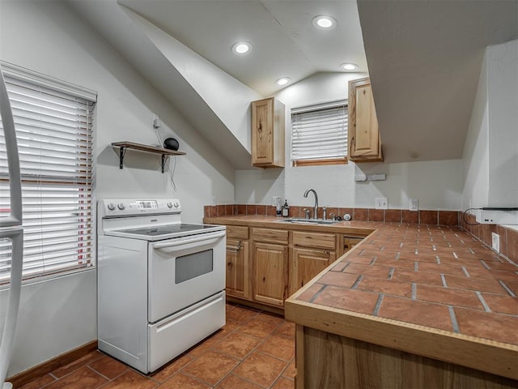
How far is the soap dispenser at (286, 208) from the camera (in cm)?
322.4
